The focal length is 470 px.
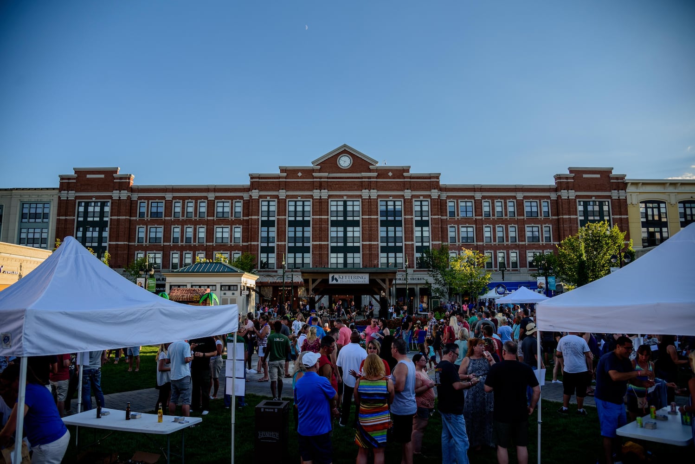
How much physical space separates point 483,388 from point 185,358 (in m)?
5.63

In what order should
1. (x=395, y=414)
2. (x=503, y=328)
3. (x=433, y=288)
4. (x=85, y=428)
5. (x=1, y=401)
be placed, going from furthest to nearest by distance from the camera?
(x=433, y=288) → (x=503, y=328) → (x=85, y=428) → (x=395, y=414) → (x=1, y=401)

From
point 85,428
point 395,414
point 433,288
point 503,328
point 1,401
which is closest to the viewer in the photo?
point 1,401

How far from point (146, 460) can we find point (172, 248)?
184ft

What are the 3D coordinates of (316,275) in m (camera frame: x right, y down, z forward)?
(-2.77, 3.88, 41.38)

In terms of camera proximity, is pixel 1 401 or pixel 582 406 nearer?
pixel 1 401

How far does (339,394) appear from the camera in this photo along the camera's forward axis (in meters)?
10.6

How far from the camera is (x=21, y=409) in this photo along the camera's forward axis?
5199 mm

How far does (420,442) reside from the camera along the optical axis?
780cm

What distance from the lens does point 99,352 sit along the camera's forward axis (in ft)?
33.5

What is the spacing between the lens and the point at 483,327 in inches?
385

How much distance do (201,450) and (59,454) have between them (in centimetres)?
300

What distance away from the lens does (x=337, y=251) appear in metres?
58.3

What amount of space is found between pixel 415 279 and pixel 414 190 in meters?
11.4

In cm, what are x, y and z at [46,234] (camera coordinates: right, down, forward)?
(-3859, 33, 5981)

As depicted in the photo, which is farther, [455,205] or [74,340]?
[455,205]

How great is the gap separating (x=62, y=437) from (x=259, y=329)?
42.1 feet

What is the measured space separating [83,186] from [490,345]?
2493 inches

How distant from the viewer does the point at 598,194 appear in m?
60.8

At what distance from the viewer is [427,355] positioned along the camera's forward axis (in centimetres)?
1498

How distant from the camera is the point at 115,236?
192 ft

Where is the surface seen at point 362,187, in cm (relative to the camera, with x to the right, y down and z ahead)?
(186, -569, 5934)

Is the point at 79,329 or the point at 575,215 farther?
the point at 575,215
